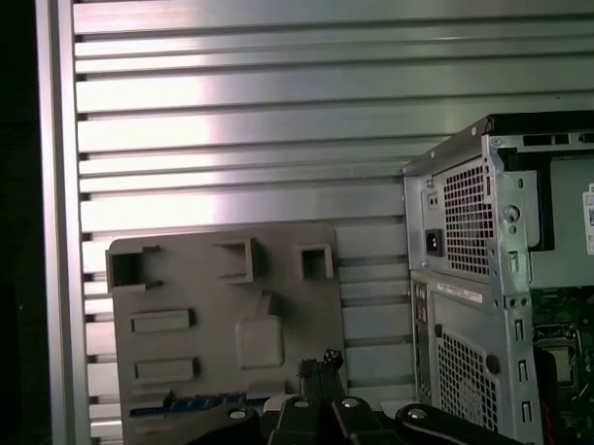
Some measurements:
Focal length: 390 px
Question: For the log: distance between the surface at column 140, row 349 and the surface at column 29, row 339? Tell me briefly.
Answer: Around 1083 mm.

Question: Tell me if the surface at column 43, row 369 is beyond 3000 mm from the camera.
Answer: no

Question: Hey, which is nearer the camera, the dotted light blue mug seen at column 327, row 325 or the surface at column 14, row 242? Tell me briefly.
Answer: I don't see a dotted light blue mug.

